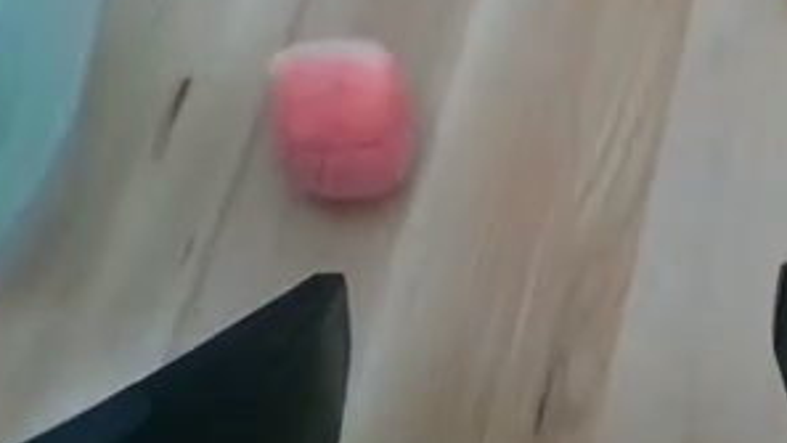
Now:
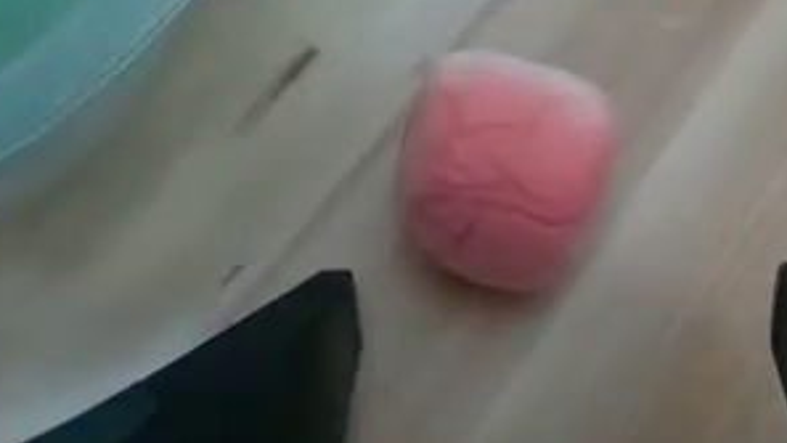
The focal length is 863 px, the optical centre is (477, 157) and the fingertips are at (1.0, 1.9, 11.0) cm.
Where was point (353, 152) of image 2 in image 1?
[240, 140]
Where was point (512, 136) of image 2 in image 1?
[329, 99]
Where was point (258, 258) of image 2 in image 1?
[200, 233]
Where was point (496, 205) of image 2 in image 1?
[335, 147]
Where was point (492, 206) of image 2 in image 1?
[332, 149]
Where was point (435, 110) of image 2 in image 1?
[276, 98]
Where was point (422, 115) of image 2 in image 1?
[271, 102]
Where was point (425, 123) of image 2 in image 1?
[274, 108]
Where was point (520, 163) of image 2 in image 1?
[341, 114]
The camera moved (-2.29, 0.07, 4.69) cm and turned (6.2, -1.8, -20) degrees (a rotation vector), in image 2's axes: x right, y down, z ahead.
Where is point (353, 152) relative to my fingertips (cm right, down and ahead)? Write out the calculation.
Match in image 1: (240, 140)
Lens distortion: small
Corrected for the turn = (240, 140) rotated by (-6.2, 1.8, 20) degrees = (273, 157)
Disparity in x = 273 - 353 = -80 px
Pixels from centre = 273 - 477 = -204 px
Depth = (focal length * move right - pixels from centre * move ahead) / disparity = (863 * (-2.29) - (-204) * 4.69) / (-80) = (-1976.27 - (-956.76)) / (-80) = -1019.51 / (-80) = 12.7 cm
Right of the camera = (x - centre x) * depth / focal length = (353 - 477) * 12.7 / 863 = -1.8 cm
Down from the camera = (y - centre y) * depth / focal length = (152 - 157) * 12.7 / 863 = -0.1 cm
From the fingertips = (right, down, depth) - fingertips = (-1.8, -0.1, 12.7) - (1.0, 1.9, 11.0) = (-2.8, -2.0, 1.7) cm
Between the fingers? no
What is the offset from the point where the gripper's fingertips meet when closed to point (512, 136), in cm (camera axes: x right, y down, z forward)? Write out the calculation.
Match in image 1: (329, 99)
Lens distortion: small
Corrected for the turn = (329, 99) rotated by (-6.2, 1.8, 20) degrees = (369, 149)
Disparity in x = 369 - 512 = -143 px
Pixels from centre = 369 - 477 = -108 px
Depth = (focal length * move right - pixels from centre * move ahead) / disparity = (863 * (-2.29) - (-108) * 4.69) / (-143) = (-1976.27 - (-506.52)) / (-143) = -1469.75 / (-143) = 10.3 cm
Right of the camera = (x - centre x) * depth / focal length = (512 - 477) * 10.3 / 863 = 0.4 cm
Down from the camera = (y - centre y) * depth / focal length = (136 - 157) * 10.3 / 863 = -0.3 cm
From the fingertips = (right, down, depth) - fingertips = (0.4, -0.3, 10.3) - (1.0, 1.9, 11.0) = (-0.6, -2.2, -0.7) cm
Between the fingers? no
